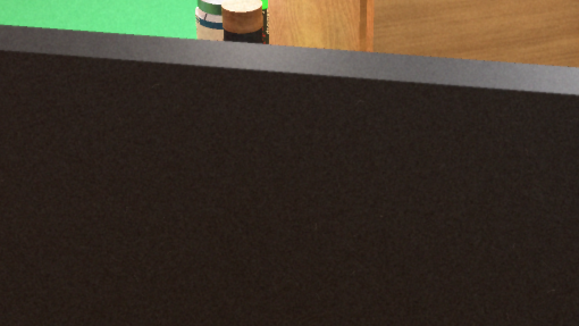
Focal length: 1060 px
[request] Quick one: depth of the point at (x=421, y=325), in cm? Roughly is fine.
[reply] 40
[request] Distance of the point at (x=217, y=22) from the lens, in cm? Roughly is fine.
[reply] 102
[request] Could you estimate how far the point at (x=523, y=275) is from the camera, in cm? Roughly is fine.
[reply] 38
[request] distance camera the point at (x=1, y=284)
Give it in cm. Roughly is fine.
[reply] 43
[request] Where along the depth axis is the point at (x=414, y=325), counting from the camera, in cm? Roughly is fine.
[reply] 40
[request] Depth to the point at (x=570, y=35), please. Give it in cm. Roughly is fine.
[reply] 79
[request] Distance of the point at (x=217, y=22) relative to the point at (x=1, y=284), in cm? Roughly is fine.
[reply] 63
[request] What is the distance between the point at (x=570, y=35) and the point at (x=421, y=325), measured point to point, in cm? Roughly is fine.
[reply] 46
